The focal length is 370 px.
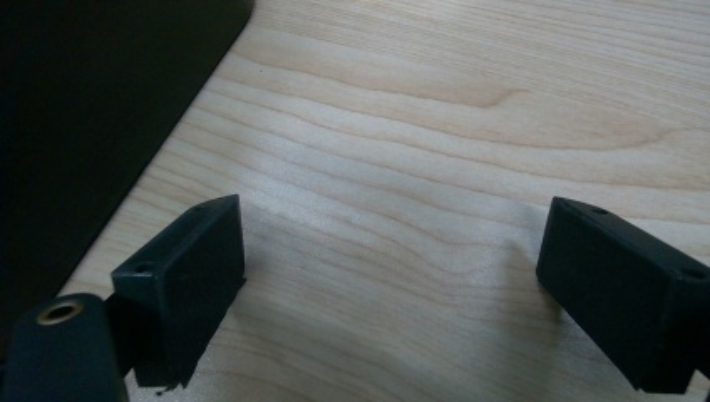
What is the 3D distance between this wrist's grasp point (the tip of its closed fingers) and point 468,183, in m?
0.029

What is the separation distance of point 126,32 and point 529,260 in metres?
0.125

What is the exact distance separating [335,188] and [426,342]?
0.166 feet

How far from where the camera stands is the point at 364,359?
9.0 cm

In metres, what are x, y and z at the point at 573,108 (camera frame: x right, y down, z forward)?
(0.076, -0.032, 0.126)

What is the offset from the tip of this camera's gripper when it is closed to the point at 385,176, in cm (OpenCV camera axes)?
(0.1, -1.4, 0.2)

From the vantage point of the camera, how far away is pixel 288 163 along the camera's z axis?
0.384 ft

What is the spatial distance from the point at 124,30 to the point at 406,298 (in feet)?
0.336

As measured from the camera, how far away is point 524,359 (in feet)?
0.294

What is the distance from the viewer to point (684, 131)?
0.396 feet

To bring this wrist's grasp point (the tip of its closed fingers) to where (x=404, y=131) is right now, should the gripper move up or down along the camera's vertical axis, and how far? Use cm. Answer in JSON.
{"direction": "up", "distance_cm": 3.0}

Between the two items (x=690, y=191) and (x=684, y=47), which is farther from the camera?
(x=684, y=47)

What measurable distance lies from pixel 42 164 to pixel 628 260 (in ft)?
0.404

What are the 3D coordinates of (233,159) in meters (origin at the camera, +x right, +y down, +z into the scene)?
(-0.039, -0.013, 0.118)

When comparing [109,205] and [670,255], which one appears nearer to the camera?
[670,255]

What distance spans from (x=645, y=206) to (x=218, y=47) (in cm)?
15.2

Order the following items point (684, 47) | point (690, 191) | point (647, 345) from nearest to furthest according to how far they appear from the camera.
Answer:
1. point (647, 345)
2. point (690, 191)
3. point (684, 47)

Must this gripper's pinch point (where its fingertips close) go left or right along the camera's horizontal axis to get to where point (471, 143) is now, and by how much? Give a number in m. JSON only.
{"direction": "right", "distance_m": 0.030}

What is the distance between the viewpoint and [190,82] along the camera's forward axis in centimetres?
12.4

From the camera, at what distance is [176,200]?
0.111 metres

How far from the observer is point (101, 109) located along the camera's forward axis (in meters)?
0.094

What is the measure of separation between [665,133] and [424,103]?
0.081 meters

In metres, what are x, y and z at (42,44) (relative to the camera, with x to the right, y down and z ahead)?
(-0.066, -0.033, 0.077)

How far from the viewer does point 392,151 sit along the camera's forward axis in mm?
119

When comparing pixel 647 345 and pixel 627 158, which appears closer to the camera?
pixel 647 345

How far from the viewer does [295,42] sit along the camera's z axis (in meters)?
0.143

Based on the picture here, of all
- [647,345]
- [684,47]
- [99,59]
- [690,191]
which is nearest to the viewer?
[647,345]
